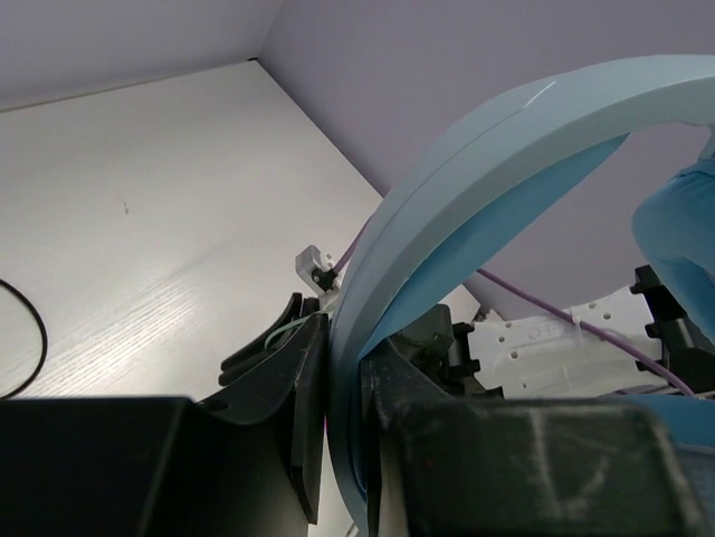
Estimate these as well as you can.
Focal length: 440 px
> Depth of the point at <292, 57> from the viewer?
88.4 cm
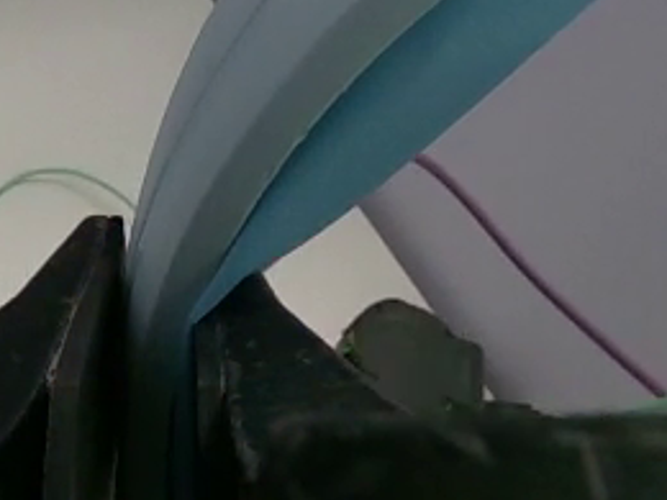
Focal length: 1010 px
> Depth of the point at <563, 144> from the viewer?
89.7 cm
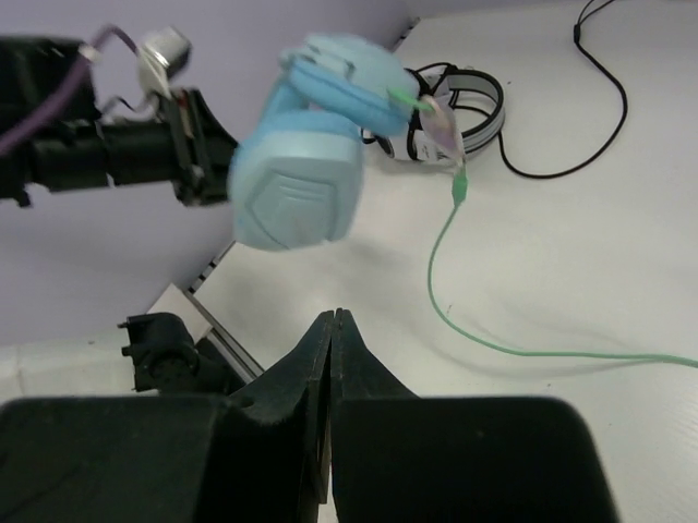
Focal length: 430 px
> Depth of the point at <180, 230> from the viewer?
76.1 cm
